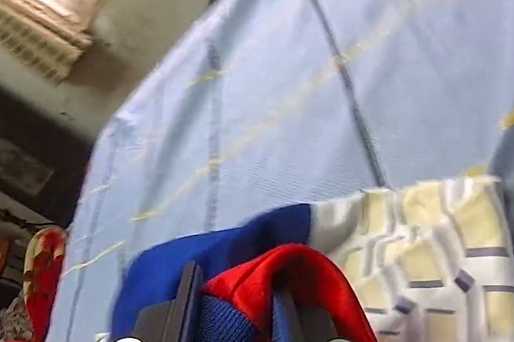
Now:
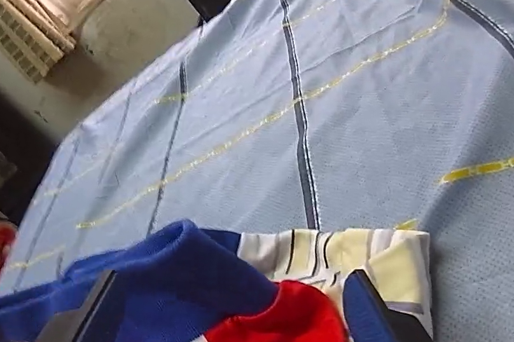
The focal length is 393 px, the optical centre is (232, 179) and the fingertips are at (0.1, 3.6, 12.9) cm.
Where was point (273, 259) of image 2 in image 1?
[350, 224]
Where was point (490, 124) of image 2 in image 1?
out of view
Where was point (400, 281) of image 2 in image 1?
[482, 227]
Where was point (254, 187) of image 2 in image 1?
[313, 153]
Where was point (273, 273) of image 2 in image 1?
[351, 237]
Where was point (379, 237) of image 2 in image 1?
[452, 187]
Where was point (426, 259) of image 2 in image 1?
[502, 202]
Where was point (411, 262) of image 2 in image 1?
[491, 208]
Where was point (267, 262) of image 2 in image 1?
[344, 228]
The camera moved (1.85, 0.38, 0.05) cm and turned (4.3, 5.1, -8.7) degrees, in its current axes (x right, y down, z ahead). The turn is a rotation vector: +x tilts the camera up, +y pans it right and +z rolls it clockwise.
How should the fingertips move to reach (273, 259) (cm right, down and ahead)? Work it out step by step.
In image 1: (350, 224)
Lens distortion: too large to triangulate
Depth by eye ≈ 21.4 cm
Right of the camera = (x − centre x) × depth ÷ focal length = (273 − 232) × 21.4 ÷ 393 = 2.2 cm
Down from the camera = (y − centre y) × depth ÷ focal length = (259 − 179) × 21.4 ÷ 393 = 4.4 cm
From the fingertips = (right, down, depth) − fingertips = (2.2, 4.4, 21.4) − (0.1, 3.6, 12.9) = (2.1, 0.8, 8.5) cm
Is that point where the fingertips would close? no
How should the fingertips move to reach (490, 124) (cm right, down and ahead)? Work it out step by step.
In image 1: out of view, so can't triangulate
Depth by eye ≈ 17.4 cm
Right of the camera ≈ 13.6 cm
Down from the camera ≈ -2.9 cm
From the fingertips = (right, down, depth) − fingertips = (13.6, -2.9, 17.4) − (0.1, 3.6, 12.9) = (13.5, -6.5, 4.5) cm
Is that point where the fingertips would close? no
